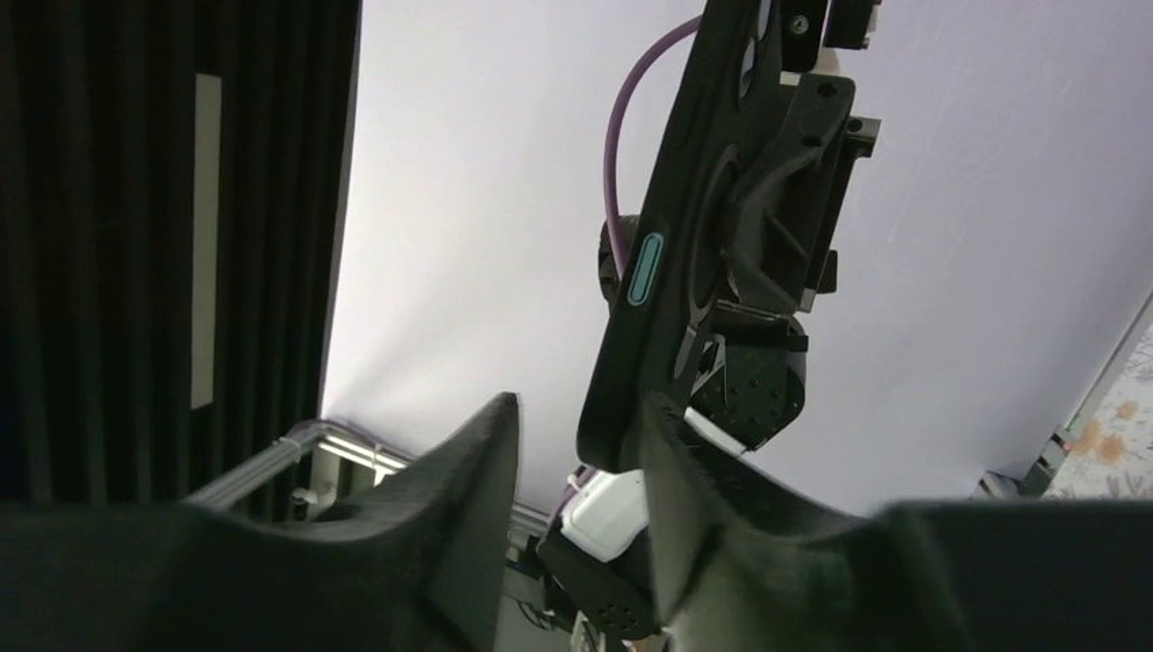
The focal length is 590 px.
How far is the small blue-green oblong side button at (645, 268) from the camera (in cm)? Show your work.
True size ≈ 1.9 cm
Endpoints: (636, 304), (656, 232)
Size in the image = √((656 - 636)² + (304 - 232)²) = 75 px
Distance from the camera = focal length × true size / size in the image = 590 × 1.9 / 75 = 14.9 cm
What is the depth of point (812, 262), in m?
0.247
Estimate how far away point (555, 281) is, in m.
0.787
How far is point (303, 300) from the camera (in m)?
2.557
